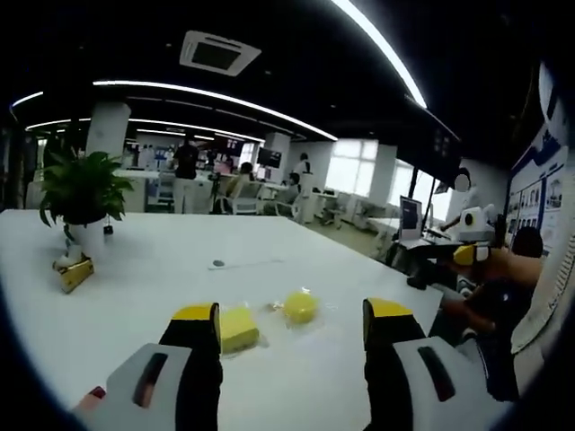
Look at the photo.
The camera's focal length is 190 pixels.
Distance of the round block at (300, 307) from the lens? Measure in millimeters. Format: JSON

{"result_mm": 395}

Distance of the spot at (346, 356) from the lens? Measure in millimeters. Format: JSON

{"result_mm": 298}

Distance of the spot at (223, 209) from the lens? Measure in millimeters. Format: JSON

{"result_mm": 2925}

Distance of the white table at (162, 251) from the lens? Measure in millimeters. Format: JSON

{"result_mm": 537}

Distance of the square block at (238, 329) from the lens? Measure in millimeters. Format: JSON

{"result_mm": 289}

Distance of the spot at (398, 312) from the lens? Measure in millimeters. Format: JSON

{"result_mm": 77}

